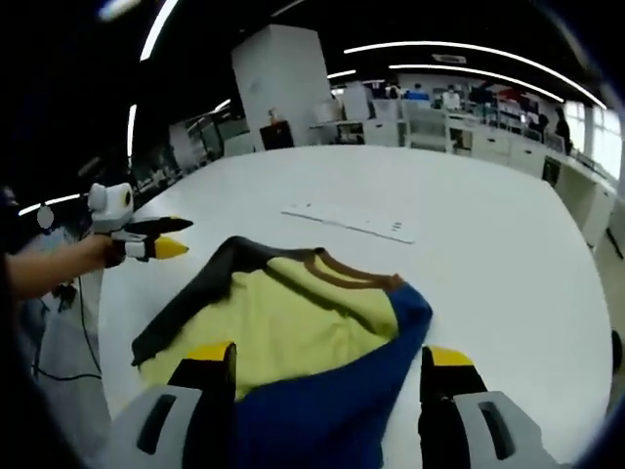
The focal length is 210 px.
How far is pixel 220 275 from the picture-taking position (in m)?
0.28

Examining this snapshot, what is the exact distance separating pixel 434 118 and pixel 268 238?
2.00 meters

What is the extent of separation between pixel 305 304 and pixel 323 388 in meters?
0.10

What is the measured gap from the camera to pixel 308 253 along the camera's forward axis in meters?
0.31

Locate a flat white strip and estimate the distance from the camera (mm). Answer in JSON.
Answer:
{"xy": [352, 223], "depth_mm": 365}

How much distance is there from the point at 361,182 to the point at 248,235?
0.988ft

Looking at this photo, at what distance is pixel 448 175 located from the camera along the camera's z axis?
0.47 metres

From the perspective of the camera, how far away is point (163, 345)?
8.47 inches

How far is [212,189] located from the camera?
776 mm

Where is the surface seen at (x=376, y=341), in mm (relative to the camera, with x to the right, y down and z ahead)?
(52, 89, 186)

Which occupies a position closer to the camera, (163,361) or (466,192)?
(163,361)

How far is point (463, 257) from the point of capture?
0.820 ft

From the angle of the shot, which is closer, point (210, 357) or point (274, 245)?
point (210, 357)

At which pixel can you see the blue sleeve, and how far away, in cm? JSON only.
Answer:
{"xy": [342, 391], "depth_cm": 14.1}

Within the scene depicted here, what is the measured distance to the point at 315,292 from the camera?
23.9 cm

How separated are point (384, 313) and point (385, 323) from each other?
0.038ft

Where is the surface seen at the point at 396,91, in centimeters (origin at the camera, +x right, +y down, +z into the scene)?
(151.9, -330.8, 317.2)

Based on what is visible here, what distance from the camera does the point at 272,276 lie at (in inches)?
10.97

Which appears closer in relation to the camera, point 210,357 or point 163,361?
point 210,357
